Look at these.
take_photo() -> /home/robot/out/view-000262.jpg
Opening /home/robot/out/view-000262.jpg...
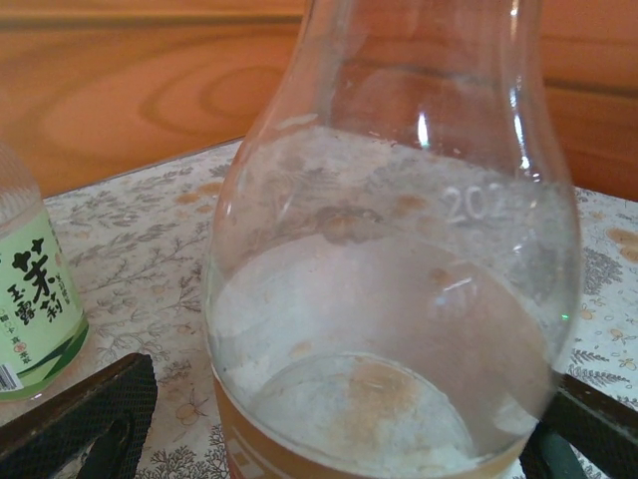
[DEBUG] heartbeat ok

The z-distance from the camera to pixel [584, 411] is 69 mm.
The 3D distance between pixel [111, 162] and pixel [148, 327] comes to 364 mm.
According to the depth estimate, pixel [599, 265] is 381 mm from the camera.
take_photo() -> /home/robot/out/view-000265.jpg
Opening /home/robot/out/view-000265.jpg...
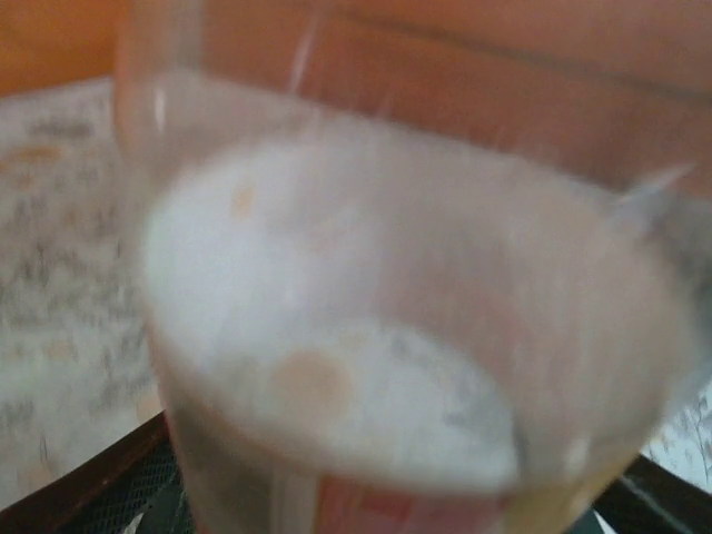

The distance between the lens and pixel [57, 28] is 541 mm.
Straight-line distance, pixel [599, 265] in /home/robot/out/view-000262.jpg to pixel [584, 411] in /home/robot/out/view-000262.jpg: 387 mm.
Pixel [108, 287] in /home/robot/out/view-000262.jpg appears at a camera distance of 324 mm.
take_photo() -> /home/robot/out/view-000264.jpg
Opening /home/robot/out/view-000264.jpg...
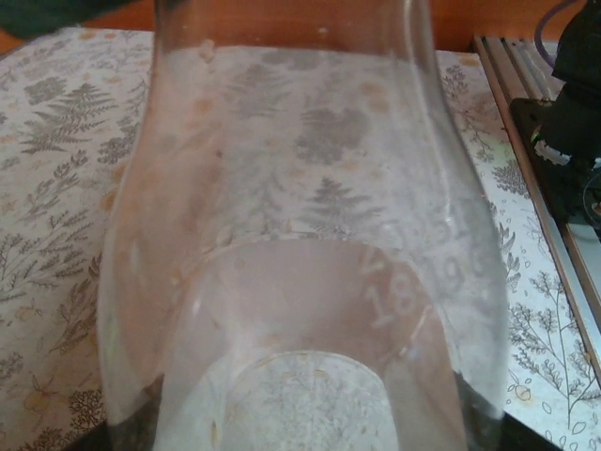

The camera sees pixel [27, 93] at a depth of 475 mm.
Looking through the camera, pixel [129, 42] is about 585 mm away.
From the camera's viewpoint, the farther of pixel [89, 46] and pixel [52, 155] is pixel [89, 46].
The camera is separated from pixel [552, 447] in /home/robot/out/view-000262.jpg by 78 mm.
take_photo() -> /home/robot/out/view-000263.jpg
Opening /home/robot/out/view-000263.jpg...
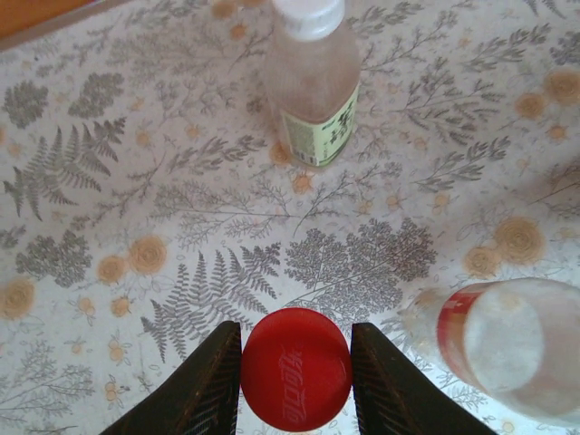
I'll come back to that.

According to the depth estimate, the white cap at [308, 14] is 174 mm from the camera.
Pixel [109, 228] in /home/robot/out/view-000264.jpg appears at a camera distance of 314 mm.
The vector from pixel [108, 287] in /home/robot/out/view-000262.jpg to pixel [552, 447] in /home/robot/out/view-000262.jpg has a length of 333 mm.
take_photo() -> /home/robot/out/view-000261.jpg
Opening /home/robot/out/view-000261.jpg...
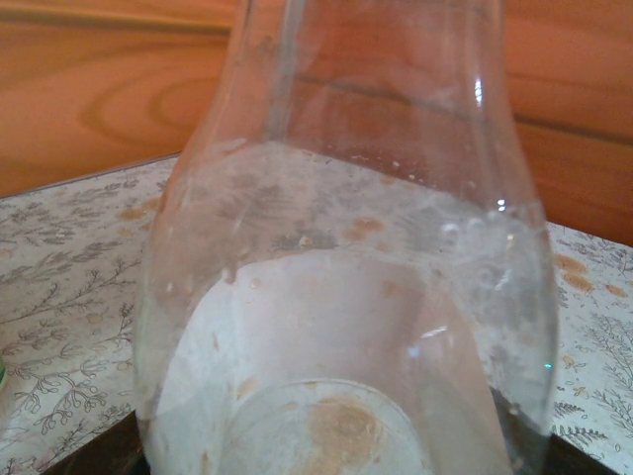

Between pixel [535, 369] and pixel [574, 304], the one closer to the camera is pixel [535, 369].
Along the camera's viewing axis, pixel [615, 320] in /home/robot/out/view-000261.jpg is 365 mm out.
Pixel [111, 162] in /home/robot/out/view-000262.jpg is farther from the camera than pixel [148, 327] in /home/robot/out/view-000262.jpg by 268 mm.
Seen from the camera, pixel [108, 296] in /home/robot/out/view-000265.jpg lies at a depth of 258 mm.
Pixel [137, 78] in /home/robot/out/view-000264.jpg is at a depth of 501 mm.
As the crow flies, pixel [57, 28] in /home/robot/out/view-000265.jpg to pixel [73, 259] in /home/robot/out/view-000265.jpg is 441 mm.
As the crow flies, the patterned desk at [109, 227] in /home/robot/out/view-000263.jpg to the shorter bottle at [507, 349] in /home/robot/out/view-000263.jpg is 365 mm.
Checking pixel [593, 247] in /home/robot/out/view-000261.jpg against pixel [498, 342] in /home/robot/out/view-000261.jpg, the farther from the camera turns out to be pixel [593, 247] in /home/robot/out/view-000261.jpg.
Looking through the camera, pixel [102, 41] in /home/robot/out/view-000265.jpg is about 607 mm away.
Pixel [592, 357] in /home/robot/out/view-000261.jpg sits 315 mm from the camera.
